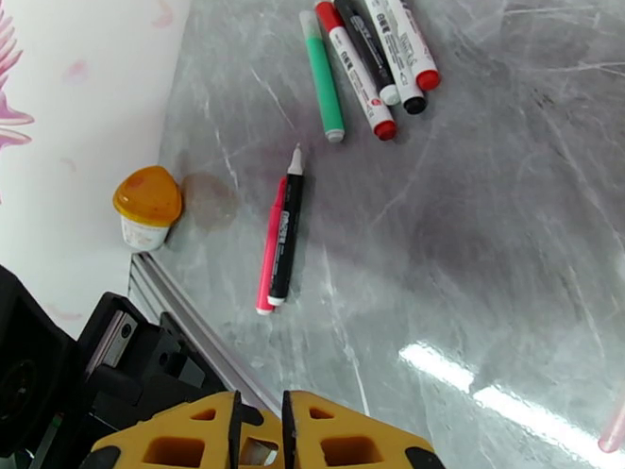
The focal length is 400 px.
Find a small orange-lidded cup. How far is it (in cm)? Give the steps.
Pixel: (148, 202)
Edges: (122, 217), (181, 199)
Size in the image = sqrt((181 - 122)**2 + (217 - 199)**2) = 62 px
True size ~ 8.5 cm
Depth = focal length * true size / size in the image = 400 * 8.5 / 62 = 54.8 cm
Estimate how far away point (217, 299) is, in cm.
45.2
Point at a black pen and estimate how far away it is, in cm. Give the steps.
Pixel: (295, 175)
Edges: (276, 306), (300, 149)
Size in the image = sqrt((300 - 276)**2 + (306 - 149)**2) = 159 px
True size ~ 13.5 cm
Depth = focal length * true size / size in the image = 400 * 13.5 / 159 = 34.0 cm
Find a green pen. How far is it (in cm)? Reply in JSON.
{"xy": [313, 37], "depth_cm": 32.0}
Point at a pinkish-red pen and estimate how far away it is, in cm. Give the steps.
Pixel: (274, 222)
Edges: (263, 315), (275, 201)
Size in the image = sqrt((275 - 263)**2 + (315 - 201)**2) = 115 px
True size ~ 10.2 cm
Depth = focal length * true size / size in the image = 400 * 10.2 / 115 = 35.5 cm
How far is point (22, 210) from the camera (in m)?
0.633
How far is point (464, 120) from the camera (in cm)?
21.2
